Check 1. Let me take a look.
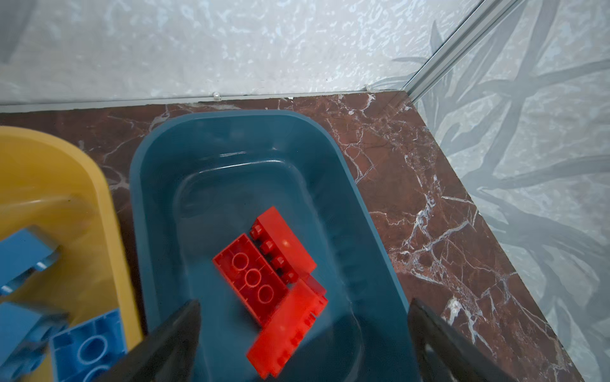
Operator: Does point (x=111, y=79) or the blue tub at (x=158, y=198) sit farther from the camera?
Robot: Point (x=111, y=79) sits farther back.
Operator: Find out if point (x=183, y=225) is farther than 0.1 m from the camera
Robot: yes
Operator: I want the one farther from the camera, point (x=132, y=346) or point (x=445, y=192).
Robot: point (x=445, y=192)
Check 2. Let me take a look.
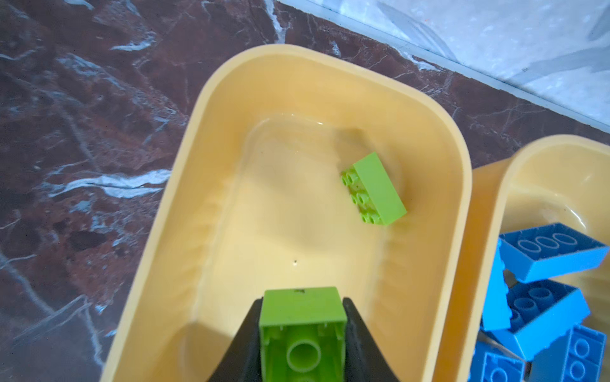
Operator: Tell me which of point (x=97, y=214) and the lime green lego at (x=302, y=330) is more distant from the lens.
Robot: Point (x=97, y=214) is farther.
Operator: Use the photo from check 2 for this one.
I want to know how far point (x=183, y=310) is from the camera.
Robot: 0.158 m from the camera.
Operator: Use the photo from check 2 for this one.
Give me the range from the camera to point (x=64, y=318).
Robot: I'd say 0.165 m.
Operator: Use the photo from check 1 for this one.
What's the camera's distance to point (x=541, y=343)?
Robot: Its depth is about 0.311 m.
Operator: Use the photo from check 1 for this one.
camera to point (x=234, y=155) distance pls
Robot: Maybe 0.214 m.
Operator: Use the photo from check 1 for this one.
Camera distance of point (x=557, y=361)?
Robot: 0.310 m, roughly.
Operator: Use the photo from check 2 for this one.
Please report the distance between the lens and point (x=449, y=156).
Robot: Looks like 0.132 m.
